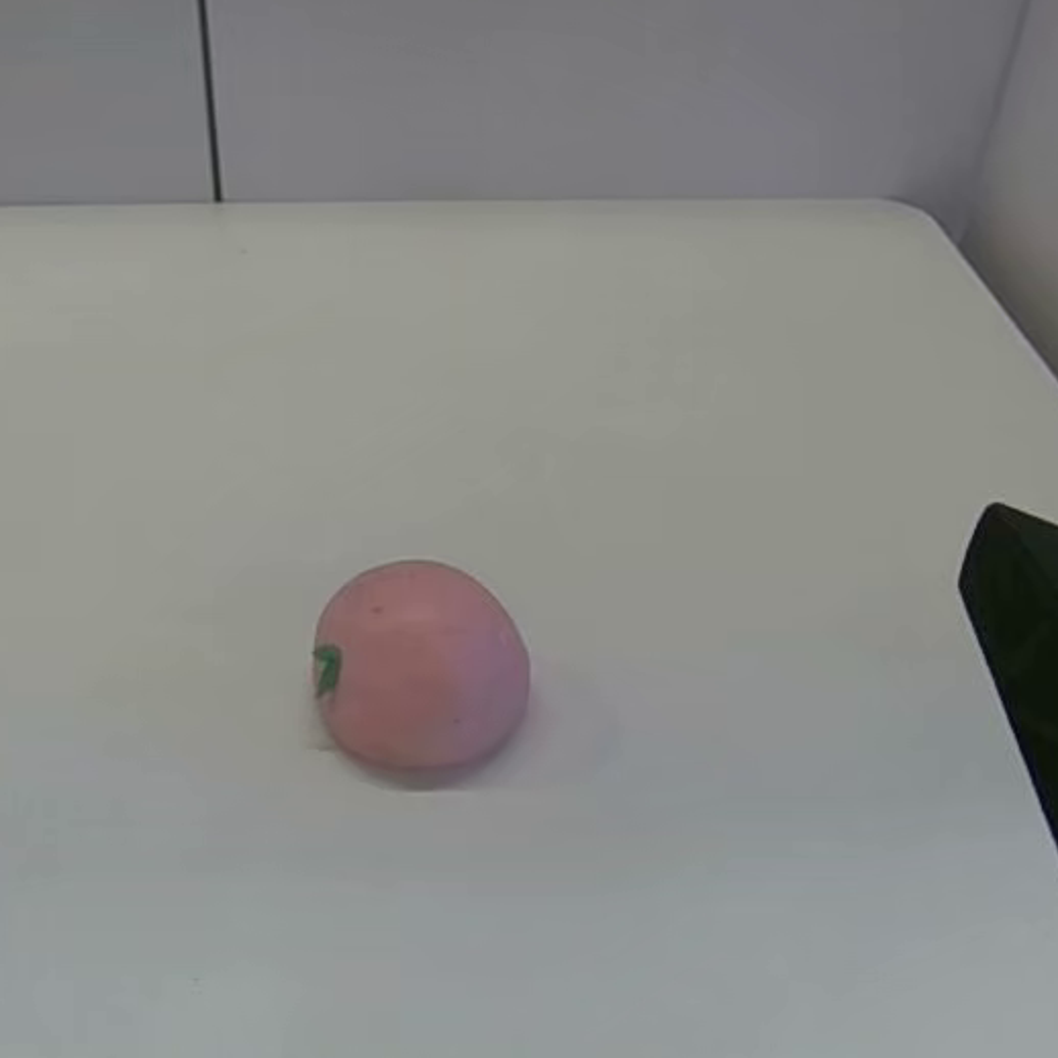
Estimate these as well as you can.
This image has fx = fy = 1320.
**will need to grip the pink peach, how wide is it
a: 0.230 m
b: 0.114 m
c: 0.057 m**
c: 0.057 m

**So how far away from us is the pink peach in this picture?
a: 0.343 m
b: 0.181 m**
a: 0.343 m

